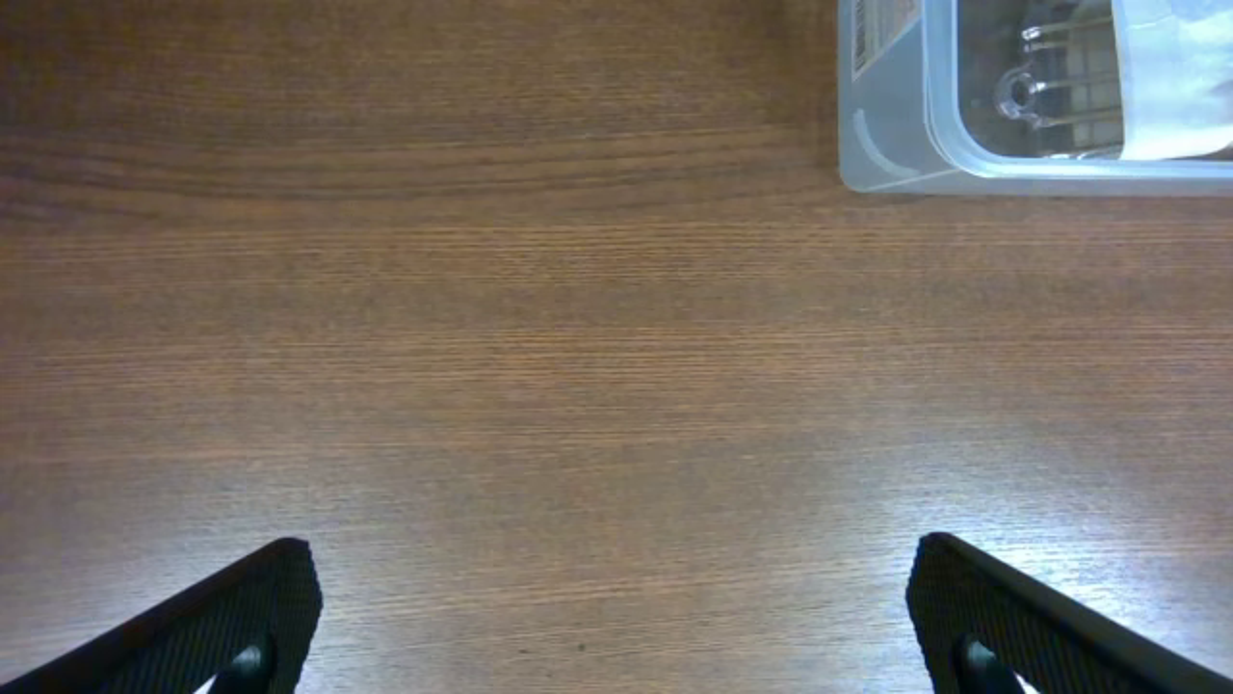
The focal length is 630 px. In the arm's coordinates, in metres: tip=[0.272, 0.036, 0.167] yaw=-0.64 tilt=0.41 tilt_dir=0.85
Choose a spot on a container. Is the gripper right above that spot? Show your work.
Container: at (931, 51)
Where the gripper would land: (600, 405)
Offset right in the picture ≈ 0.093 m
Offset up in the picture ≈ 0.116 m
Picture right, in the arm's axes = (cos(yaw), sin(yaw)) = (cos(-0.64), sin(-0.64)) = (0.802, -0.597)
Picture up, in the arm's axes = (-sin(yaw), cos(yaw)) = (0.597, 0.802)
Move = offset right · picture right + offset up · picture up = 0.093 · (0.802, -0.597) + 0.116 · (0.597, 0.802) = (0.144, 0.038) m
Target = tip + move = (0.272, 0.036) + (0.144, 0.038) = (0.416, 0.074) m
Distance to move = √(0.144² + 0.038²) = 0.149 m
Lined up (within 0.02 m)? 0.149 ≥ 0.02, so no
